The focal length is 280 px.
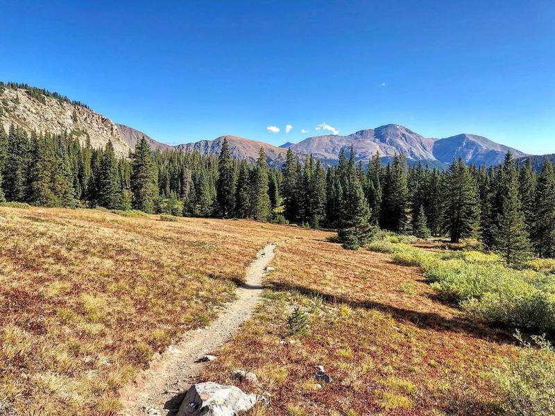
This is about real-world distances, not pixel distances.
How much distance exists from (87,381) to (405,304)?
17961 mm

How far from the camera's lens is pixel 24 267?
38.5 ft

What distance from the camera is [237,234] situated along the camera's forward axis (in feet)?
147

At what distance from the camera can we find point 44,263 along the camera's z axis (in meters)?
12.8

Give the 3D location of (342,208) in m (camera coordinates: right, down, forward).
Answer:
(18.04, 0.10, 77.75)

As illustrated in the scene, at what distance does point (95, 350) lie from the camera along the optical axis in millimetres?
8047

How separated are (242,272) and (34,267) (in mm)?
12378

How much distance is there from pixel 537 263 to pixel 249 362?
2013 inches

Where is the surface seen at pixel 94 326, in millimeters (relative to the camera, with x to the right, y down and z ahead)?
(-5957, 3863, 9078)

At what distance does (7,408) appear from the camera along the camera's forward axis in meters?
5.12

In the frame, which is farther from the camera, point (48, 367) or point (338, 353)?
point (338, 353)

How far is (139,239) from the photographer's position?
2362 cm

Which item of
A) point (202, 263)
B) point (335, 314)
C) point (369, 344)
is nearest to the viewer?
point (369, 344)

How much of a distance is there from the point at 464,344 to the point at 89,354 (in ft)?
51.6

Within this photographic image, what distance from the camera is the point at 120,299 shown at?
38.6 feet

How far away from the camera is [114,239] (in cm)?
2058

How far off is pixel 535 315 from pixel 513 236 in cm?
3467

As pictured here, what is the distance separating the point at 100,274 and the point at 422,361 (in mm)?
14782

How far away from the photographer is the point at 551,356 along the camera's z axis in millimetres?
9734

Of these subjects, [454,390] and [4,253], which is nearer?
[454,390]

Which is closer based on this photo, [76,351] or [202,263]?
[76,351]

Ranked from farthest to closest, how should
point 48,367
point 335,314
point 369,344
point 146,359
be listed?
point 335,314 → point 369,344 → point 146,359 → point 48,367

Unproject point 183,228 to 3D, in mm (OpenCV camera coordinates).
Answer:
(-12964, 2822, 38562)
